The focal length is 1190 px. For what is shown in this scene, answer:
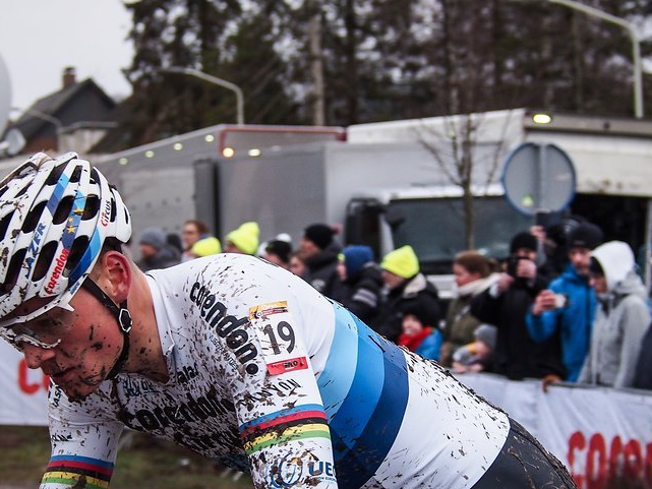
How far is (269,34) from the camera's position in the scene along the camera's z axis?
122 feet

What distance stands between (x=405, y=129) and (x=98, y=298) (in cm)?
1610

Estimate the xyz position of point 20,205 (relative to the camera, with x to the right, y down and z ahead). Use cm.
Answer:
(-63, -8, 245)

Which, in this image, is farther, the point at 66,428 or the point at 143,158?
the point at 143,158

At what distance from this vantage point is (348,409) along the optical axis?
9.22ft

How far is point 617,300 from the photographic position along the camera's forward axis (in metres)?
8.98

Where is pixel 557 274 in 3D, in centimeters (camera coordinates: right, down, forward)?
(210, 28, 1083)

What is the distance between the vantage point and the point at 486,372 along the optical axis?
10.0 metres

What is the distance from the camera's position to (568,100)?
37.5m

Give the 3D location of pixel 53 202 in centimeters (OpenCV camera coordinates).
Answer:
(-57, -9, 248)

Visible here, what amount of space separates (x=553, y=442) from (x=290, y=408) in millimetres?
6574

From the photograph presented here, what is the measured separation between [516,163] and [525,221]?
5.21 meters

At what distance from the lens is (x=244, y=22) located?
128 feet

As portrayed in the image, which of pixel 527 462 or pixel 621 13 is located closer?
pixel 527 462

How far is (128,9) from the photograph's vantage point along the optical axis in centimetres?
4067

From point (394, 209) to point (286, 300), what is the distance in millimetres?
13556

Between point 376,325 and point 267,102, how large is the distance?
29.5m

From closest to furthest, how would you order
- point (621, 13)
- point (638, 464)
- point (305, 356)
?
point (305, 356) < point (638, 464) < point (621, 13)

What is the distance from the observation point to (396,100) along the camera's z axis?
39047 millimetres

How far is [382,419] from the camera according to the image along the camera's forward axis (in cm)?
286

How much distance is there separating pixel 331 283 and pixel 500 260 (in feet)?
16.2

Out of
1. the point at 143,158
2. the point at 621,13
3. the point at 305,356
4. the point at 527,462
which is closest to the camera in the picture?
the point at 305,356

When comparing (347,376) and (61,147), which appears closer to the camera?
(347,376)
